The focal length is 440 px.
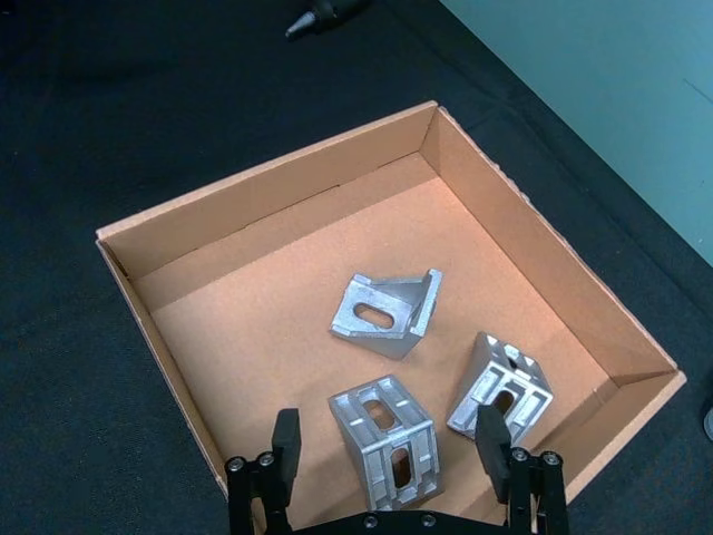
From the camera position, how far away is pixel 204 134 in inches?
10.85

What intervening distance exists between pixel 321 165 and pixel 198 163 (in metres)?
0.08

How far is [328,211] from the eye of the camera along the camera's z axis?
0.861ft

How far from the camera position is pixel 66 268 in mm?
221

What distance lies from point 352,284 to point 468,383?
0.08m

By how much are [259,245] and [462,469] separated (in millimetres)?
155

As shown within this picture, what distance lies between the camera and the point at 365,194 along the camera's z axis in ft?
0.90

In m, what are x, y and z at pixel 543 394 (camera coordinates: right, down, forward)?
(0.086, 0.058, 0.200)

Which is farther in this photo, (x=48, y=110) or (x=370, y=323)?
(x=48, y=110)

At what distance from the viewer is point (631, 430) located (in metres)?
0.19

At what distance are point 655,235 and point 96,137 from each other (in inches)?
14.55

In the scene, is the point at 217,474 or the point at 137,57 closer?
the point at 217,474

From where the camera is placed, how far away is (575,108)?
62.2cm

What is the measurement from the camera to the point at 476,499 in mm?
202

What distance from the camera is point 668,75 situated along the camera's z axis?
50.7cm

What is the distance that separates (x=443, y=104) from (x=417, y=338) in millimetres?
207

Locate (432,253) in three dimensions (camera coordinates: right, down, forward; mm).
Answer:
(46, -9, 262)

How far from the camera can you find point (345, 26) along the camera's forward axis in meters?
0.35

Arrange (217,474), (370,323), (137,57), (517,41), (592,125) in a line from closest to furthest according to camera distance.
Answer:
(217,474)
(370,323)
(137,57)
(592,125)
(517,41)

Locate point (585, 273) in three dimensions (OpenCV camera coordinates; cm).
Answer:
(12.2, 0.3, 23.1)

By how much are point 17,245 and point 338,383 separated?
0.583ft

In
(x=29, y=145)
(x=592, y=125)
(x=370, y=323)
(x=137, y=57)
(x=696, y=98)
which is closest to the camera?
(x=370, y=323)

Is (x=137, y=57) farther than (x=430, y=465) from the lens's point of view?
Yes
